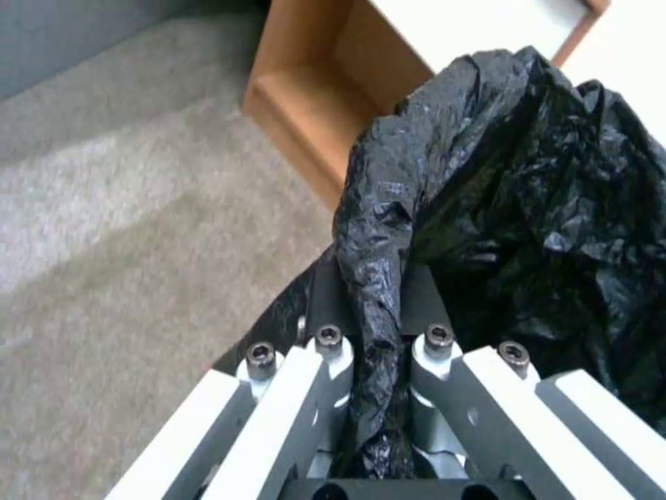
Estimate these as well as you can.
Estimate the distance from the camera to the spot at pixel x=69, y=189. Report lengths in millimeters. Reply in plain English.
The spot at pixel x=69, y=189 is at a depth of 424 mm.
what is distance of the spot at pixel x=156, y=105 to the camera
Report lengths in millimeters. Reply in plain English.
Looking through the camera, the spot at pixel x=156, y=105 is about 562 mm away.
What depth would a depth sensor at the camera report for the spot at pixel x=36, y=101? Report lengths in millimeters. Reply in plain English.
The spot at pixel x=36, y=101 sits 452 mm from the camera.
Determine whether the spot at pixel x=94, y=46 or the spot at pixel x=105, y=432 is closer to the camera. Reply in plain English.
In this photo, of the spot at pixel x=94, y=46 and the spot at pixel x=105, y=432, the one closer to the camera is the spot at pixel x=105, y=432.
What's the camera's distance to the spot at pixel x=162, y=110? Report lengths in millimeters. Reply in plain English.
Relative to the camera, the spot at pixel x=162, y=110 sits at a depth of 566 mm.
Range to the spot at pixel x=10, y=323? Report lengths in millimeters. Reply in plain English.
From the lens, the spot at pixel x=10, y=323 is about 334 mm away.
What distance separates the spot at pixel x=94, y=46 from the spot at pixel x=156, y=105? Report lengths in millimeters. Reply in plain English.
Taking depth into account, the spot at pixel x=94, y=46 and the spot at pixel x=156, y=105 are 105 mm apart.
